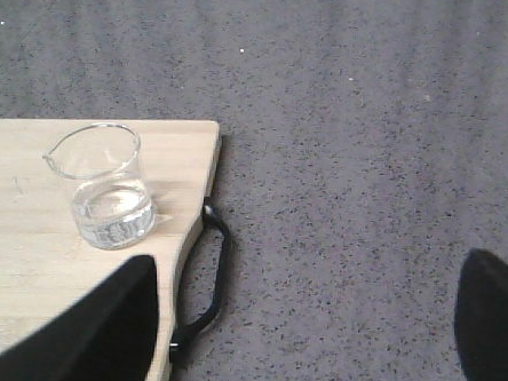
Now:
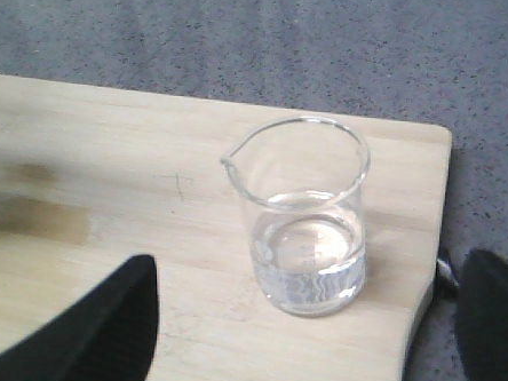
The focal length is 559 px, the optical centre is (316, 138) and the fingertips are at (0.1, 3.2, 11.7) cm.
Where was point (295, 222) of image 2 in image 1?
[103, 193]
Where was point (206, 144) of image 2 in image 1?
[36, 153]
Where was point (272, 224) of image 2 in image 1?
[88, 198]
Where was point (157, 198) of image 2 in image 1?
[1, 194]
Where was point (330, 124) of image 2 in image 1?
[113, 126]
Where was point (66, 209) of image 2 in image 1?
out of view
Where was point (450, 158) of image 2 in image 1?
[219, 141]
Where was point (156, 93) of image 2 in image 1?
out of view
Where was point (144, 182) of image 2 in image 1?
out of view
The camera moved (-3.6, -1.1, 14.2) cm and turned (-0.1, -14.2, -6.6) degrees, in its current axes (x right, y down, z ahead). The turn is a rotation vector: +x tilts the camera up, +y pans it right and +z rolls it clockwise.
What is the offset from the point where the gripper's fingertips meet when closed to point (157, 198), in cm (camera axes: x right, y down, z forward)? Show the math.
In image 1: (1, 194)
Lens distortion: small
Corrected for the turn = (1, 194) rotated by (0.1, 14.2, 6.6) degrees = (160, 162)
Parallax in y = 162 - 198 = -36 px
Pixels from centre = 162 - 138 = 24 px
Depth = (focal length × move down - pixels from centre × move ahead) / parallax = (559 × (-1.1) - 24 × 14.2) / (-36) = (-614.9 - 340.8) / (-36) = -955.7 / (-36) = 26.5 cm
Right of the camera = (x - centre x) × depth / focal length = (157 - 316) × 26.5 / 559 = -7.5 cm
Down from the camera = (y - centre y) × depth / focal length = (198 - 138) × 26.5 / 559 = 2.8 cm
Offset = (right, down, depth) - fingertips = (-7.5, 2.8, 26.5) - (0.1, 3.2, 11.7) = (-7.6, -0.4, 14.8) cm
Between the fingers? no
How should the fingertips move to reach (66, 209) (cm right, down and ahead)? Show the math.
In image 1: out of view, so can't triangulate
Depth by eye ≈ 26.2 cm
Right of the camera = (x - centre x) × depth / focal length = (66 - 316) × 26.2 / 559 = -11.7 cm
Down from the camera = (y - centre y) × depth / focal length = (209 - 138) × 26.2 / 559 = 3.3 cm
Offset = (right, down, depth) - fingertips = (-11.7, 3.3, 26.2) - (0.1, 3.2, 11.7) = (-11.8, 0.1, 14.5) cm
Between the fingers? no
